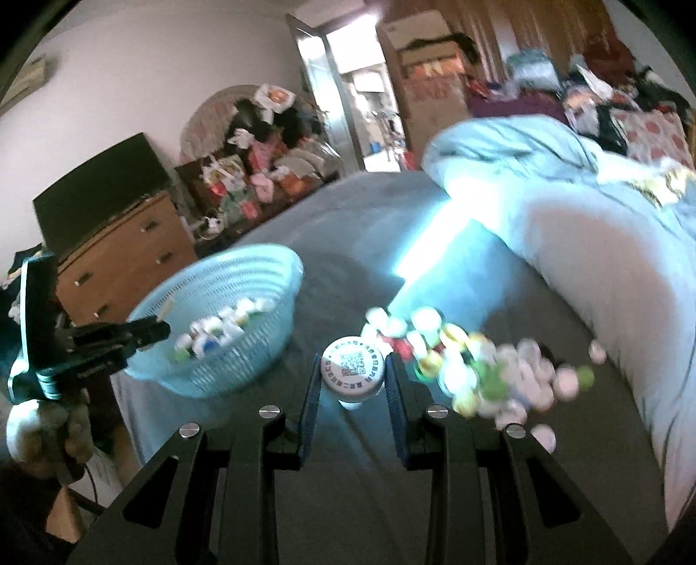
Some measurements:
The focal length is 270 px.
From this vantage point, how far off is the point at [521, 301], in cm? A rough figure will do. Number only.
37

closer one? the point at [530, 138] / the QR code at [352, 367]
QR code at [352, 367]

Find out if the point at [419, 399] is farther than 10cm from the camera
No.

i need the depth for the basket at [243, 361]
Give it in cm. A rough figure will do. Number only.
31

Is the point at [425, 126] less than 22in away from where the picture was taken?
No.

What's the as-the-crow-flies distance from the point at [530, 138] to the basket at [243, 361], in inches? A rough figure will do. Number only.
37

